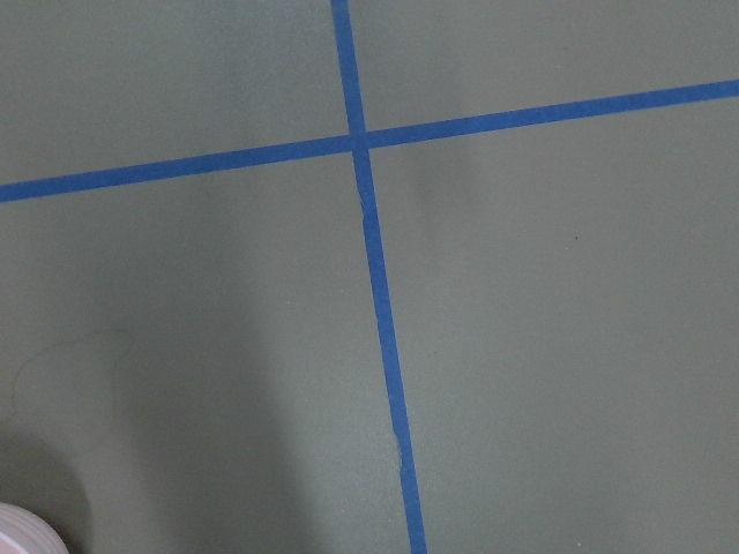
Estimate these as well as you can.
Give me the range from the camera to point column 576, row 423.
roughly 0.345m

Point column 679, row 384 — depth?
roughly 0.347m

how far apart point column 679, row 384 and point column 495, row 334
roughly 0.127m

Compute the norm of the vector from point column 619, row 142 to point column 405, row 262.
roughly 0.154m

